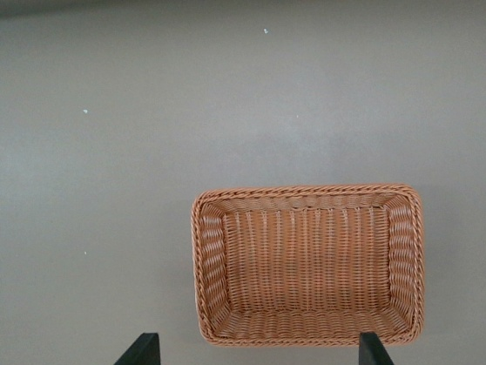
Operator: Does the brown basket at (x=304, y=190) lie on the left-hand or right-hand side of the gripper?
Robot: Right
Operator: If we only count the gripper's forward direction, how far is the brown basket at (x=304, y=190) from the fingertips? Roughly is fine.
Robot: ~349 mm
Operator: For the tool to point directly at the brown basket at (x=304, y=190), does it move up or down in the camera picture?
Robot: Up
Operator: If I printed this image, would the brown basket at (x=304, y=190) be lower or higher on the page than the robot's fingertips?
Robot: Higher
